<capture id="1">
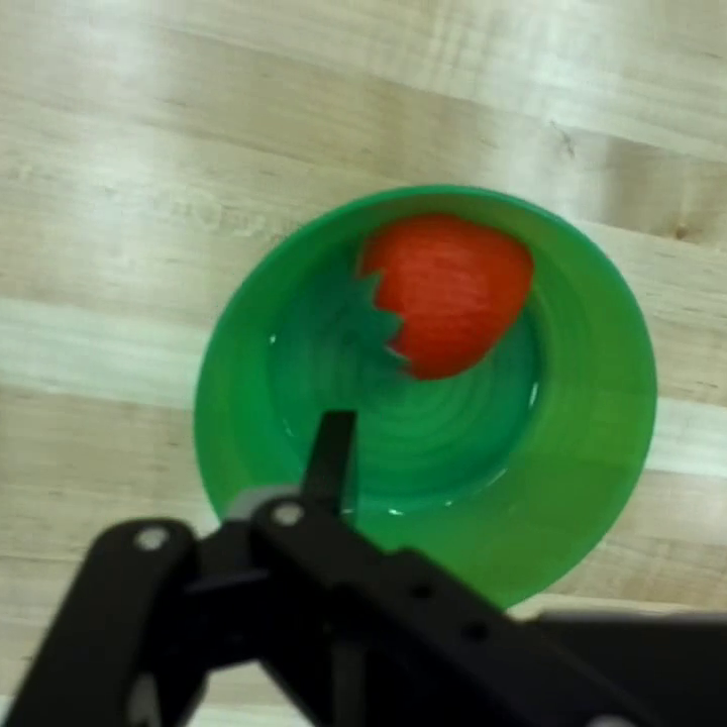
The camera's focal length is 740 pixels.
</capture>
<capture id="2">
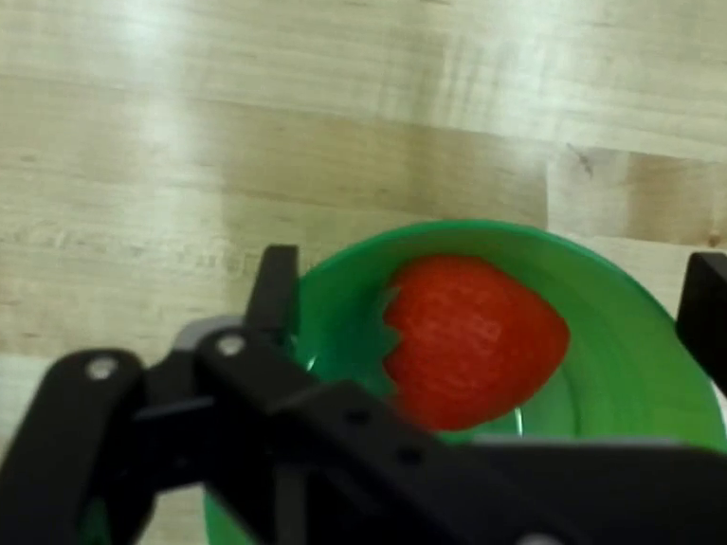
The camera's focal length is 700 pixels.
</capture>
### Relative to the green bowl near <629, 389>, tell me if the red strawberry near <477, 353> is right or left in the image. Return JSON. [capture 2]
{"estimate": "left"}

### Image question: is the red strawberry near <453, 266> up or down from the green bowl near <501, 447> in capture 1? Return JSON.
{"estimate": "up"}

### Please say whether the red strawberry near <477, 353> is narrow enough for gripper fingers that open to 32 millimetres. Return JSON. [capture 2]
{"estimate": false}

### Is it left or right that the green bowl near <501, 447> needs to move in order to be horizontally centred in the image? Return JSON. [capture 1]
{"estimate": "left"}

